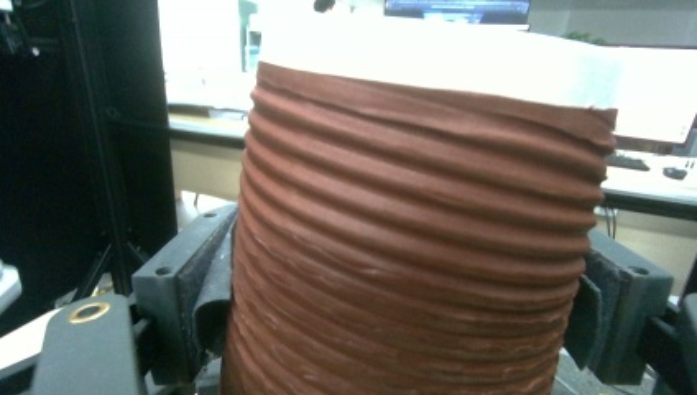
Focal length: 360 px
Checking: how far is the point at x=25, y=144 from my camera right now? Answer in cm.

107 centimeters

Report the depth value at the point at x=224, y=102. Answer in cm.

168 centimeters

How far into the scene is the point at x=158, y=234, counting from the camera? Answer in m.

1.36 meters

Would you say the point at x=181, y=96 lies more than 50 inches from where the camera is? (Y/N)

Y

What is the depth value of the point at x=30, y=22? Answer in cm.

101 centimeters

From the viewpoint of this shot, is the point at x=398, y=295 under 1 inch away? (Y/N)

N

